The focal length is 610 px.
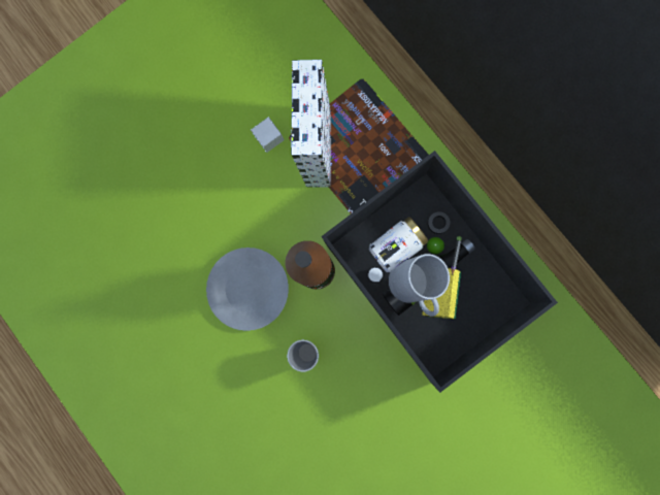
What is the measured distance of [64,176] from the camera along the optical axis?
1.498 m

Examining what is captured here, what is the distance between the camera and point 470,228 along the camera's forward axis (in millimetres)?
1418

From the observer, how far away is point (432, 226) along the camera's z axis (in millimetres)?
1409

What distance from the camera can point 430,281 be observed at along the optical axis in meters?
1.307

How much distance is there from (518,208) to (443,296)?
0.947 meters

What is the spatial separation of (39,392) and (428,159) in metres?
1.657

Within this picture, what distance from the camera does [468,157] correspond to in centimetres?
214.4

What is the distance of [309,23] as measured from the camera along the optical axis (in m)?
1.504

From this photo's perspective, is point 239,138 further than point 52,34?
No

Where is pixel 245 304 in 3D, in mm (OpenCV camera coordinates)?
(-198, 135, 1433)

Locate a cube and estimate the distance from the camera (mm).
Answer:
(267,134), 1425 mm

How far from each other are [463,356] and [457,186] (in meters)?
0.387

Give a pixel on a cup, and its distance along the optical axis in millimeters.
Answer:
[302,356], 1412 millimeters

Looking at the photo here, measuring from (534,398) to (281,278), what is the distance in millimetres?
639

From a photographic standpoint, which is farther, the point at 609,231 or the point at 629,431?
the point at 609,231

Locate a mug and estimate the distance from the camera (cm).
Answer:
(423, 281), 132.3 cm

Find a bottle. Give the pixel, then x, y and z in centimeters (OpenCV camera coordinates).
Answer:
(309, 265), at (-3.8, 3.4, 114.4)

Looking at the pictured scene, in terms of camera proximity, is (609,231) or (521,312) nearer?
(521,312)

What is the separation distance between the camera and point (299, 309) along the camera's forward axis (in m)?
1.428

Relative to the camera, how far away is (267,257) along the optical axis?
4.689 feet

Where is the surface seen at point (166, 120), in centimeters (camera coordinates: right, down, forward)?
(-40.3, -31.4, 149.9)
